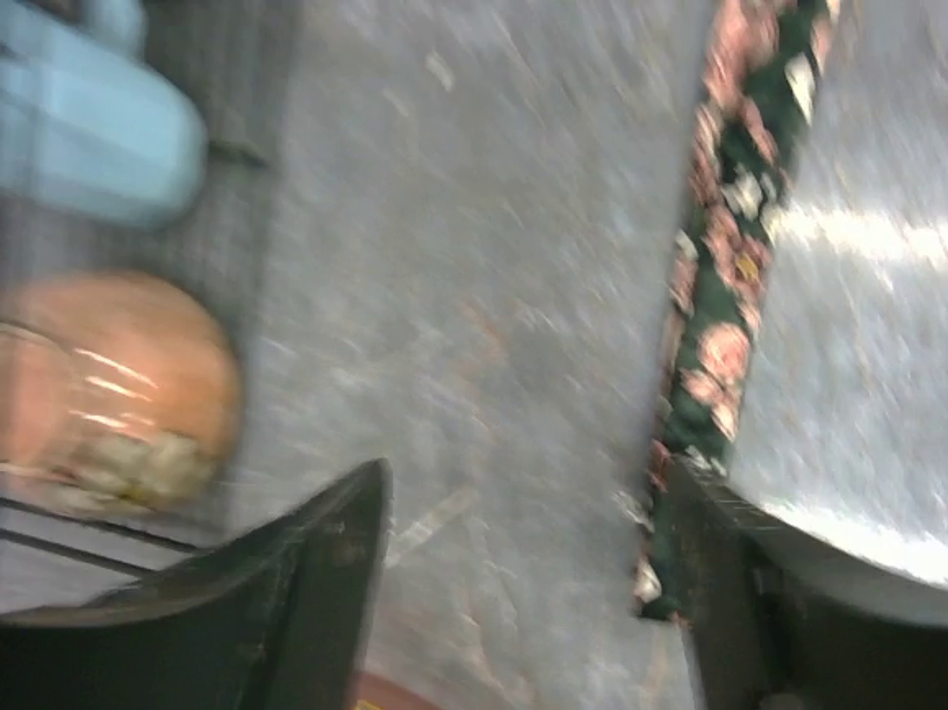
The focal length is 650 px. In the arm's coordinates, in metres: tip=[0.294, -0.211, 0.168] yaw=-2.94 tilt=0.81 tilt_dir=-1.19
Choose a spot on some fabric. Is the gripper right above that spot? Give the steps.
Fabric: pixel (770, 44)
Where the gripper would land: (597, 403)
Offset right in the picture ~ 0.078 m
Offset up in the picture ~ 0.162 m
Picture right, in the arm's axes = (cos(yaw), sin(yaw)) = (cos(-2.94), sin(-2.94)) = (-0.980, -0.200)
Picture up, in the arm's axes = (-sin(yaw), cos(yaw)) = (0.200, -0.980)
Move = offset right * picture right + offset up * picture up = 0.078 * (-0.980, -0.200) + 0.162 * (0.200, -0.980) = (-0.044, -0.174) m
Target = tip + move = (0.294, -0.211) + (-0.044, -0.174) = (0.250, -0.385) m
Length of the move = sqrt((-0.044)**2 + (-0.174)**2) = 0.179 m
Lined up (within 0.02 m)? 0.179 >= 0.02, so no
